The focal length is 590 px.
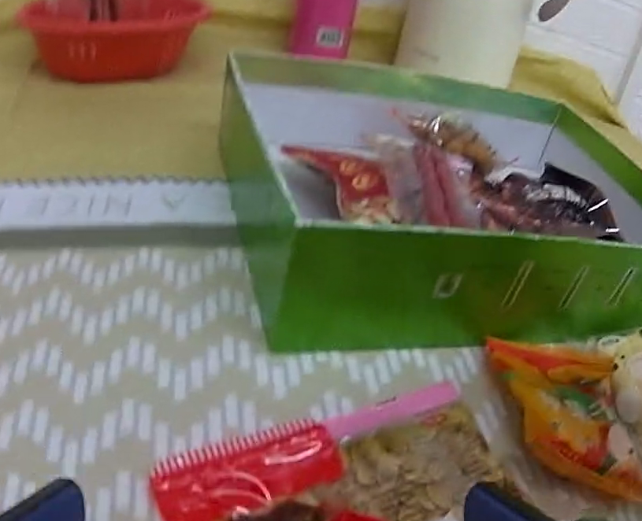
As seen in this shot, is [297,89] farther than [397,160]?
Yes

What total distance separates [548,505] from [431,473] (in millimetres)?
61

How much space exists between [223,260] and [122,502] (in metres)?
0.15

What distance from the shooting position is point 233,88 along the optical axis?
0.34 metres

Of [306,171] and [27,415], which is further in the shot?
[306,171]

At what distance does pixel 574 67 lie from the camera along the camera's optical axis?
2.397 ft

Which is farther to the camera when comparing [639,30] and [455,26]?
[639,30]

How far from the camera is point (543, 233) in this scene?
1.084 ft

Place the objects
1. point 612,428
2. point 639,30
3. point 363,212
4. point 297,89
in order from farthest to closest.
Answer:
point 639,30 > point 297,89 > point 363,212 > point 612,428

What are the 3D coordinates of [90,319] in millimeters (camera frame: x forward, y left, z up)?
(253, 105, -25)

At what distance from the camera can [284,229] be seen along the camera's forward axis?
23.1 cm

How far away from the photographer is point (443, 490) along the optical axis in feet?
0.65

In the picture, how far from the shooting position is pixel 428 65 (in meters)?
0.61

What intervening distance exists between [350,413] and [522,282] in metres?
0.10

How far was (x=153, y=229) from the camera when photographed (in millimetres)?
316

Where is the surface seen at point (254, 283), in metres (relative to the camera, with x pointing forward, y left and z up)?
(0.286, 0.033, -0.011)

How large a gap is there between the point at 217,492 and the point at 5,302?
0.469 feet

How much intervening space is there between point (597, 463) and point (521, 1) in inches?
20.14

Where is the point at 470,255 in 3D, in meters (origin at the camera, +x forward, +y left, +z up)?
(0.246, -0.064, 0.003)

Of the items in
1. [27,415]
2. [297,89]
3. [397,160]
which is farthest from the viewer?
[297,89]

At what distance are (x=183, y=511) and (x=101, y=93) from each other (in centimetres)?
38.4

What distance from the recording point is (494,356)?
26.7 centimetres

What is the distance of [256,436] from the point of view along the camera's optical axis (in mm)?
217
